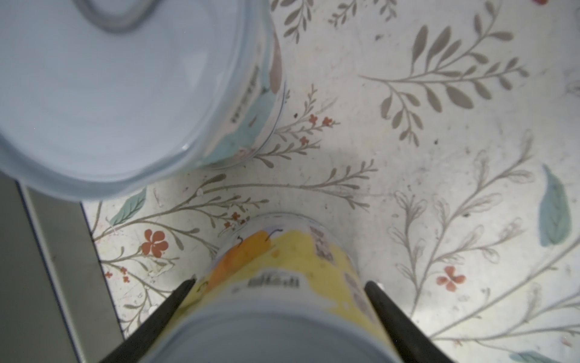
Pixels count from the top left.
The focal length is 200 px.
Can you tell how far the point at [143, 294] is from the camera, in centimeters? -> 11.6 cm
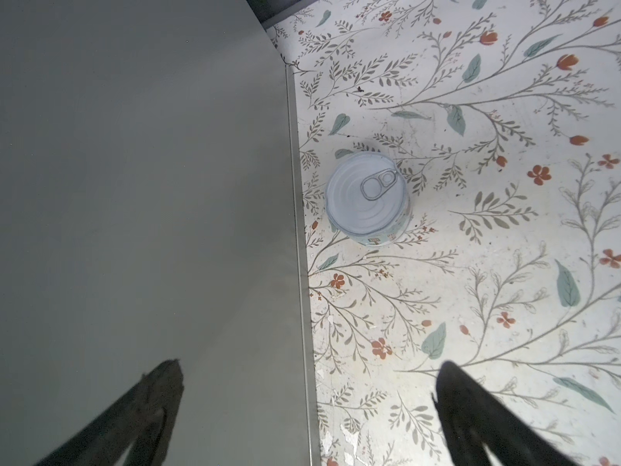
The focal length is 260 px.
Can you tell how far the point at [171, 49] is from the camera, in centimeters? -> 17.1 cm
